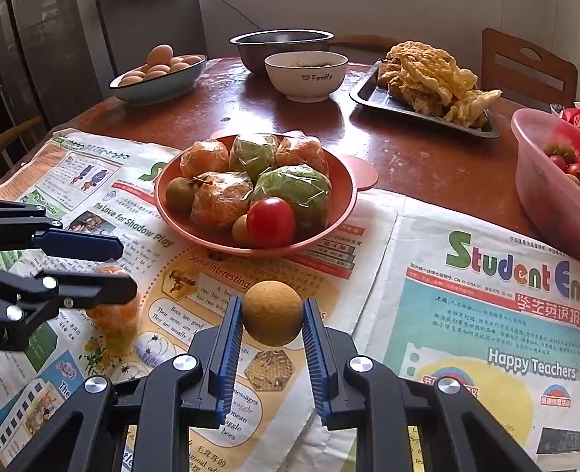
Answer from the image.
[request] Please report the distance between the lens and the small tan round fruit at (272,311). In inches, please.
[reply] 4.3 inches
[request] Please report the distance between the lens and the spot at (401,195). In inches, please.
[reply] 9.0 inches
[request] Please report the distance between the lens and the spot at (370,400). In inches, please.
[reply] 2.6 inches
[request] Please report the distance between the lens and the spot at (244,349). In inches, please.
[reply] 5.9 inches
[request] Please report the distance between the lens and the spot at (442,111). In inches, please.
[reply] 12.8 inches
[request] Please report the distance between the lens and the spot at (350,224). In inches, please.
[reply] 8.2 inches
